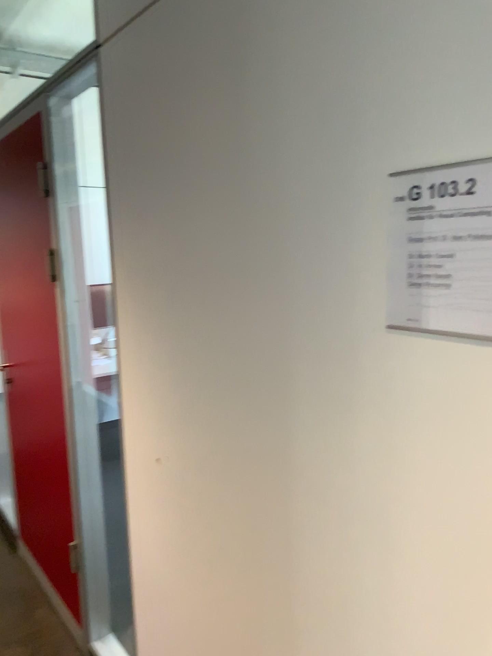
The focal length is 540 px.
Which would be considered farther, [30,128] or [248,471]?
[30,128]

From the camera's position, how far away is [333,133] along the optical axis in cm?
82

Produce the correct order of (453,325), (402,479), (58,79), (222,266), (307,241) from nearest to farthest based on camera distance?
(453,325), (402,479), (307,241), (222,266), (58,79)

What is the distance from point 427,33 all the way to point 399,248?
0.27m

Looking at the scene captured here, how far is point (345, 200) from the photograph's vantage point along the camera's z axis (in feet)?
2.67

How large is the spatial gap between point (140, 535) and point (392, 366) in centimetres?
110

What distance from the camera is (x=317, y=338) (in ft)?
2.94

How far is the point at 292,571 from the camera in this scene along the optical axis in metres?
1.02

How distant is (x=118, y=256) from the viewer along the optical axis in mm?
1492

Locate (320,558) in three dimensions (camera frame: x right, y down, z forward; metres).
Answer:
(0.13, 0.42, 0.95)

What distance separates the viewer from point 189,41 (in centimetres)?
112

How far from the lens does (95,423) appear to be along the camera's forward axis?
2045 millimetres

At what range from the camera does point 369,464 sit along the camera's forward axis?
83 centimetres

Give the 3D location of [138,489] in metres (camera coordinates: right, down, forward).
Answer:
(-0.31, 0.49, 1.57)

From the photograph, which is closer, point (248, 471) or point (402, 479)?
point (402, 479)

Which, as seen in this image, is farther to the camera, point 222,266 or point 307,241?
point 222,266

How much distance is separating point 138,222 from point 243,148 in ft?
1.53

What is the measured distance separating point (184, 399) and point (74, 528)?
3.81 feet

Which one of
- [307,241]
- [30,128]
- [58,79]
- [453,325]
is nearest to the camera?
[453,325]

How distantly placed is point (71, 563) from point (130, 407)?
40.4 inches

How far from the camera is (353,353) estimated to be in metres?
0.83

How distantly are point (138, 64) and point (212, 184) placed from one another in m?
0.43

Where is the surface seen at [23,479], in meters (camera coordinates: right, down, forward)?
(-1.12, 0.80, 2.73)
